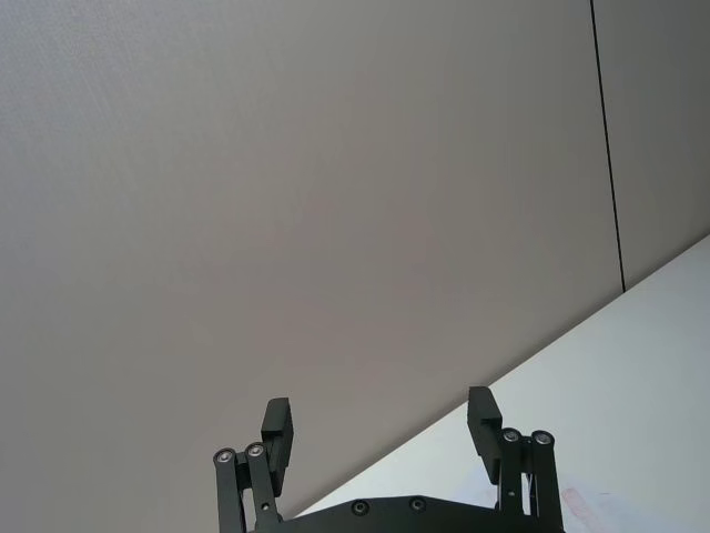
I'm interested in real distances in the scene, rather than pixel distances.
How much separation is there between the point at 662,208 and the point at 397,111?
1.464 ft

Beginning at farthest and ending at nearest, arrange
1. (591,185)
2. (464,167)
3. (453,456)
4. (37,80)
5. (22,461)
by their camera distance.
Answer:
(591,185), (464,167), (453,456), (22,461), (37,80)

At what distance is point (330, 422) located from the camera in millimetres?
368

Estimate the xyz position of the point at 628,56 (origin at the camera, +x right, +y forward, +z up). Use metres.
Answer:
(0.315, 0.502, 0.236)

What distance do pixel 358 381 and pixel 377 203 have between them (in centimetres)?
15.2

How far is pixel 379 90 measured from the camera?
0.349 metres

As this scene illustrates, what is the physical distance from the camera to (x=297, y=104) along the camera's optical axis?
31.7 centimetres

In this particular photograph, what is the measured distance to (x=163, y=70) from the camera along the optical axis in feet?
0.887

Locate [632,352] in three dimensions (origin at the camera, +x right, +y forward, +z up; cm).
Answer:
(28.2, 44.2, -9.5)

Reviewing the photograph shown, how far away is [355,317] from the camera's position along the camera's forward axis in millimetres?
366

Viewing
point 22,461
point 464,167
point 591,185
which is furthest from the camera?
point 591,185

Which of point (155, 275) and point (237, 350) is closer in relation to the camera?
point (155, 275)

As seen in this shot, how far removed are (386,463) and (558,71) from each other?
421 millimetres

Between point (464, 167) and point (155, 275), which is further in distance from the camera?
point (464, 167)

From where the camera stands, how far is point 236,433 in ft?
1.074

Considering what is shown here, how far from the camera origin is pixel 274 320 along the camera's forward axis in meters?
0.331

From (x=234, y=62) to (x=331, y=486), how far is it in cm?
34.3

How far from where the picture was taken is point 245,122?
0.984 feet

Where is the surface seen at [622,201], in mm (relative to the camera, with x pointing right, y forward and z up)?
(329, 537, 72)

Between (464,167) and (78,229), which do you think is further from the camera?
(464,167)

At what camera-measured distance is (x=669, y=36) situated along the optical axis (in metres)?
0.537

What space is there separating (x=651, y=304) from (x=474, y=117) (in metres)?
0.325

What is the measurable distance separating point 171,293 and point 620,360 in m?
0.422
